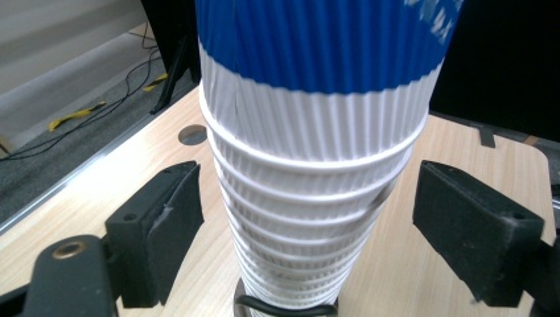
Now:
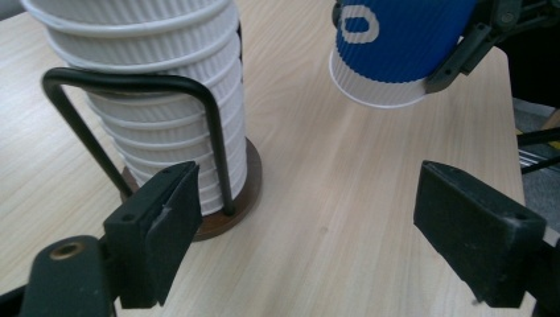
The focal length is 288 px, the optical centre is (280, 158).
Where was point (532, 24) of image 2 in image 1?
moved
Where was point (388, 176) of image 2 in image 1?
[441, 298]
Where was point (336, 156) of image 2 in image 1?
[395, 277]
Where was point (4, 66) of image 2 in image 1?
[134, 188]
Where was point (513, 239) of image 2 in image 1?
on the gripper
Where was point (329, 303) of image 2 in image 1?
out of view
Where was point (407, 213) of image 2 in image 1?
out of view
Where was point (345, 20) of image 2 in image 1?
moved
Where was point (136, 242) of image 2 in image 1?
on the gripper
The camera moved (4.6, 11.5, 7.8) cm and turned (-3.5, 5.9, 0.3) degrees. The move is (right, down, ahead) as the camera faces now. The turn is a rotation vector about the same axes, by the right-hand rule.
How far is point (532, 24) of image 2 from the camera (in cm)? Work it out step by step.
Same point in image 1: it moved, so can't triangulate
Depth ~ 15.0 cm
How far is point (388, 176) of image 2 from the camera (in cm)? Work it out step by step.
Same point in image 1: (441, 298)
Lens distortion: small
With the camera's turn undone = (441, 298) rotated by (3.5, -5.9, -0.3) degrees = (401, 270)
Shift in y = 270 - 176 = 94 px
Pixels from centre = 270 - 158 = 112 px
Depth = (focal length * move down - pixels from centre * move ahead) / shift = (288 * 11.5 - 112 * 7.8) / 94 = (3312 - 873.6) / 94 = 2438.4 / 94 = 25.9 cm
